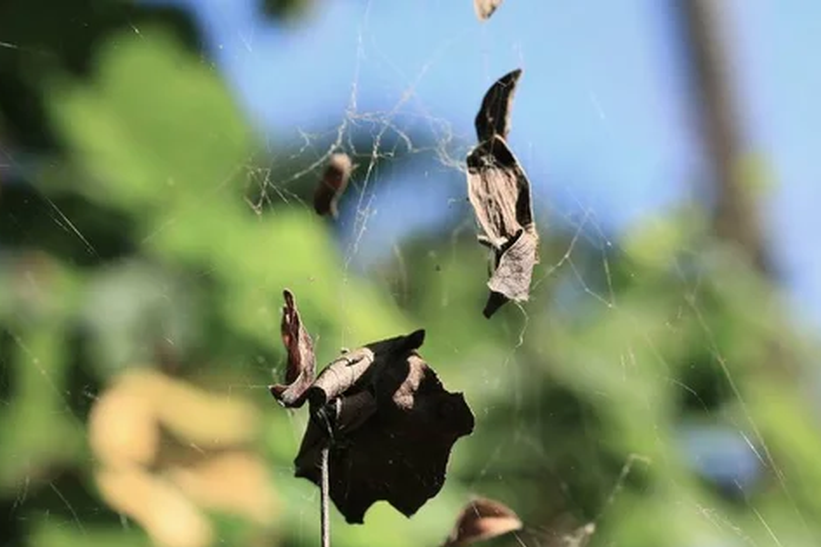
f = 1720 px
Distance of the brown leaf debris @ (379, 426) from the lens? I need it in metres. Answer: 0.390
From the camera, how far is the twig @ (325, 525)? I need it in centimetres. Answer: 37.7
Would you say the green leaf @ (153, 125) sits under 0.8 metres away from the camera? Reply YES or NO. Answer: YES.
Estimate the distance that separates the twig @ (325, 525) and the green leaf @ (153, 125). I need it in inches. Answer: 10.2
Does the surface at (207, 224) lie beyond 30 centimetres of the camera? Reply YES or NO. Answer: YES.
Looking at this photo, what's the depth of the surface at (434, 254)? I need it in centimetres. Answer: 72.1
